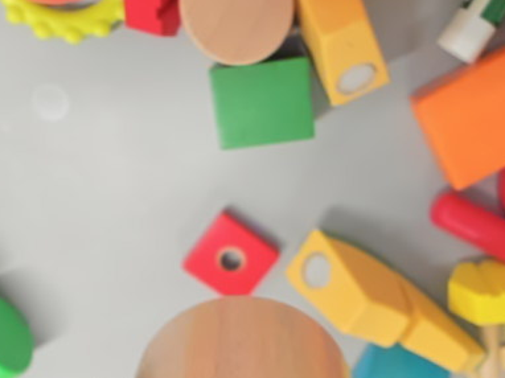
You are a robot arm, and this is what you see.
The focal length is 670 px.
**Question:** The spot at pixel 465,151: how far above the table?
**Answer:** 0.8 in.

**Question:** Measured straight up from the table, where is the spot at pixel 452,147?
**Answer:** 0.8 in.

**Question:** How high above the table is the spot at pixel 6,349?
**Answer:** 1.1 in.

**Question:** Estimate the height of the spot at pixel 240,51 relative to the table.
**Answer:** 1.8 in.

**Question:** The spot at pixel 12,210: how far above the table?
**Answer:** 0.0 in.

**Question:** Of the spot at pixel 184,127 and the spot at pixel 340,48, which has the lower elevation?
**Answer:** The spot at pixel 184,127.

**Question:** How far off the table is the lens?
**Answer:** 12.2 in.

